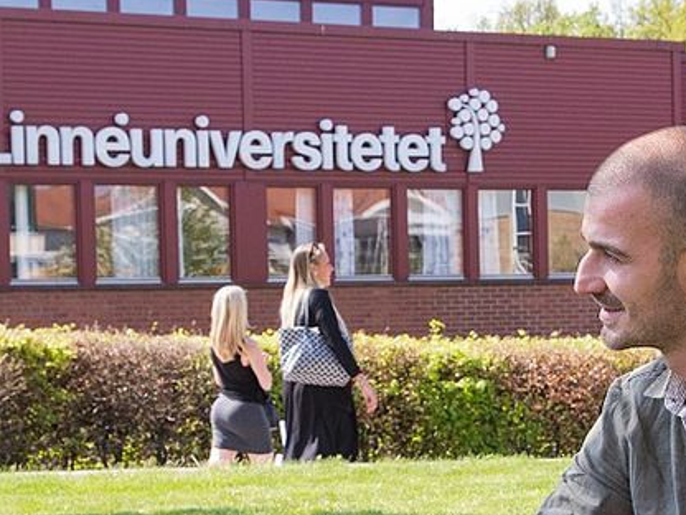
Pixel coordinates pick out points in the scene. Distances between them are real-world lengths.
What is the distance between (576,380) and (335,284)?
10.6 metres

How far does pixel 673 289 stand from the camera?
3250mm

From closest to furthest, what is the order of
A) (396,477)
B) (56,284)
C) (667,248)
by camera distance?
(667,248) → (396,477) → (56,284)

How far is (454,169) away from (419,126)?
92 cm

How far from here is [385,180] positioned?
2681 centimetres

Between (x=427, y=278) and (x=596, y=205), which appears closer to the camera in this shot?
(x=596, y=205)

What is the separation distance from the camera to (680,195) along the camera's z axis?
324 centimetres

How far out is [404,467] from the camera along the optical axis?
1267cm

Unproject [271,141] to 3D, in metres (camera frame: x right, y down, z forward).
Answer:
(-1.11, -1.78, 26.06)

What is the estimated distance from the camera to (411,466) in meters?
12.8

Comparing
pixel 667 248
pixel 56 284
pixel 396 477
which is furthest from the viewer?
pixel 56 284

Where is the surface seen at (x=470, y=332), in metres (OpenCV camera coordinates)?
(2.03, 1.19, 26.79)

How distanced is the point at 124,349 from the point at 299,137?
37.9 ft

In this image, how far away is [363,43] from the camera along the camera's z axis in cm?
2684

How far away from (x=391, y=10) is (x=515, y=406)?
33.8 metres

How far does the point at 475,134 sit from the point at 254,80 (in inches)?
150

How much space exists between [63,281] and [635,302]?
21.9 meters

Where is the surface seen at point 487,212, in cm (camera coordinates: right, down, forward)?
(235, -73, 2768)

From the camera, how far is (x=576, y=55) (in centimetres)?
2848

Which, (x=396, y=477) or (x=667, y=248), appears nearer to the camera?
(x=667, y=248)

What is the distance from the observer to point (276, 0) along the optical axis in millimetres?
46731

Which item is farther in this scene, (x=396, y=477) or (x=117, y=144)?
(x=117, y=144)

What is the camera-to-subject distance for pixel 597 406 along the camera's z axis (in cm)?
1584
